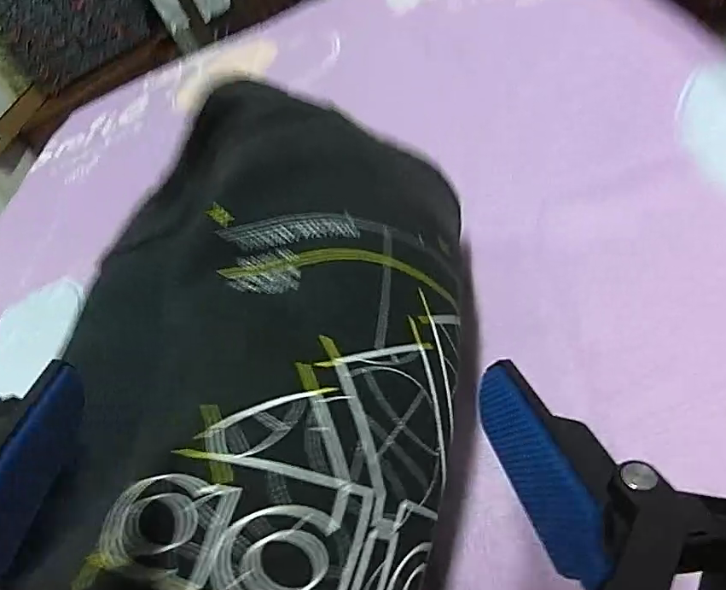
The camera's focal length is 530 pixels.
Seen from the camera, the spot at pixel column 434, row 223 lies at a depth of 206mm.
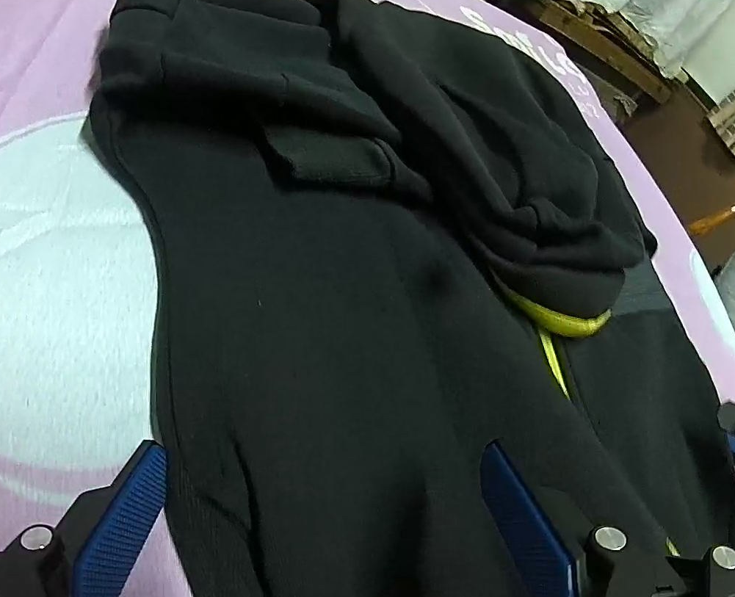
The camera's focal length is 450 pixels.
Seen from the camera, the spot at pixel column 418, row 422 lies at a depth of 141mm.
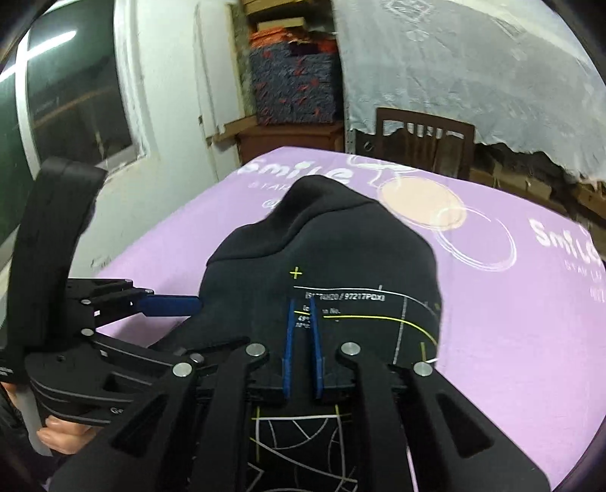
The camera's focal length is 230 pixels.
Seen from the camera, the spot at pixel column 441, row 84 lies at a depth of 592mm.
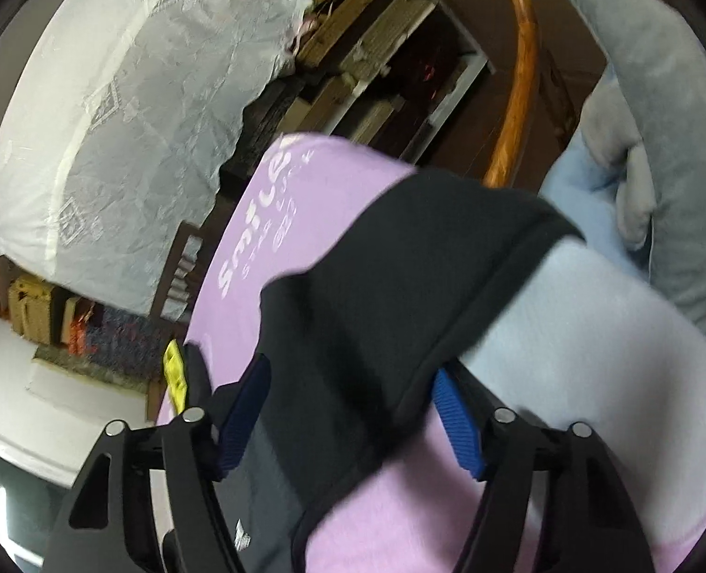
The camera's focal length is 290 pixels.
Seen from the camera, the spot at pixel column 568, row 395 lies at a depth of 75mm.
